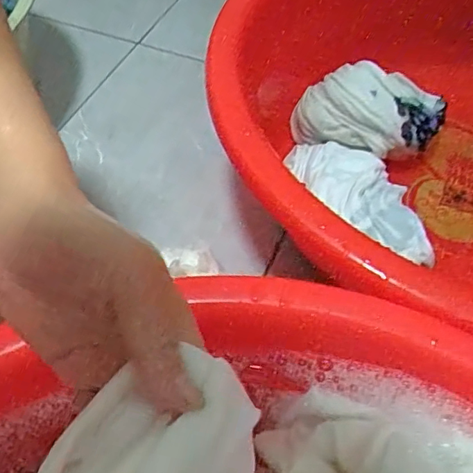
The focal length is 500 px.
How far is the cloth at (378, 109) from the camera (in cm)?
49.5
